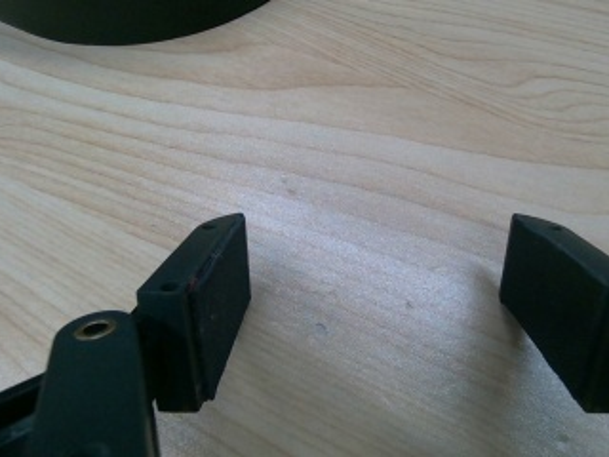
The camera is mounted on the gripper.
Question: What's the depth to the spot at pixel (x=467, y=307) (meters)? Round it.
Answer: 0.10 m

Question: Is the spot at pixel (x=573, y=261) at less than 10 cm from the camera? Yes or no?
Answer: yes

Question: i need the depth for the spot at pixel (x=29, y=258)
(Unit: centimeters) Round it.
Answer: 12 cm

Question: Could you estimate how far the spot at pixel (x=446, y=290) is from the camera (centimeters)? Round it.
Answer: 10 cm

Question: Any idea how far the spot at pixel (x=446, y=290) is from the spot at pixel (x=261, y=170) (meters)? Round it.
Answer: 0.06 m

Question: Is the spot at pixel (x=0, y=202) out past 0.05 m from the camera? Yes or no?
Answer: yes

